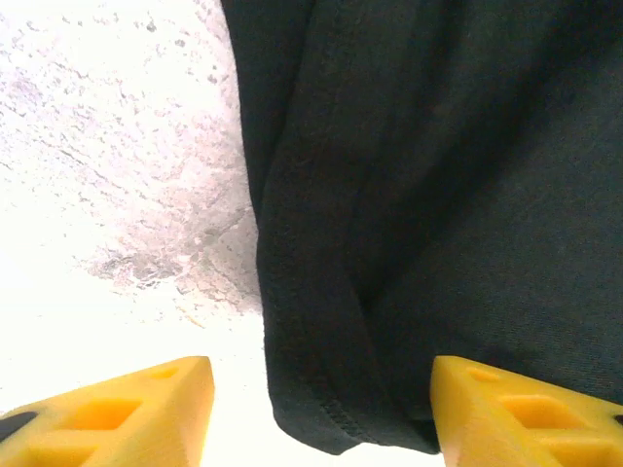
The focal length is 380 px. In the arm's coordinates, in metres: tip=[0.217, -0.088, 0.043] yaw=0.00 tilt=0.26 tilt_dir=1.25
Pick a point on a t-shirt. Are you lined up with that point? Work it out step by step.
T-shirt: at (331, 389)
Going straight down, the gripper lands at: (318, 358)
Offset right in the image ≈ 0.003 m
Offset up in the image ≈ -0.009 m
Image right, in the arm's axes = (cos(yaw), sin(yaw)) = (cos(0.00), sin(0.00)) = (1.000, 0.000)
Image up, in the arm's axes = (-sin(yaw), cos(yaw)) = (0.000, 1.000)
Move = offset right · image right + offset up · image up = 0.003 · (1.000, 0.000) + (-0.009) · (0.000, 1.000) = (0.003, -0.009) m
Target = tip + move = (0.217, -0.088) + (0.003, -0.009) = (0.220, -0.097) m
Distance to move = √(0.003² + (-0.009)²) = 0.009 m
Lined up (within 0.02 m)? 0.009 < 0.02, so yes
